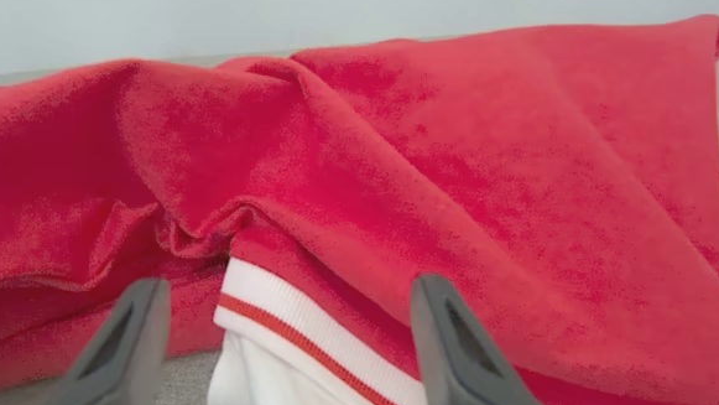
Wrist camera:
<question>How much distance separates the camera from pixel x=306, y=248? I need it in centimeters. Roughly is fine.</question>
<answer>17</answer>
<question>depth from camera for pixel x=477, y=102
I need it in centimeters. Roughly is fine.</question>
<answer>18</answer>
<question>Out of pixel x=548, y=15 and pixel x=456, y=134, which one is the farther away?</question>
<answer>pixel x=548, y=15</answer>
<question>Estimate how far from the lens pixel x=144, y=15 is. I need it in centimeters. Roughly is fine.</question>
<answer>58</answer>
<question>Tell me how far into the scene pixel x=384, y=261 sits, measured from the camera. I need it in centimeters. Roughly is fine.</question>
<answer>16</answer>
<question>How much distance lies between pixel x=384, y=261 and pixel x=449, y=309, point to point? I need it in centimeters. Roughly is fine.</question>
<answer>6</answer>
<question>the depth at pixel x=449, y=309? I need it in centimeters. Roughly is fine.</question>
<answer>10</answer>
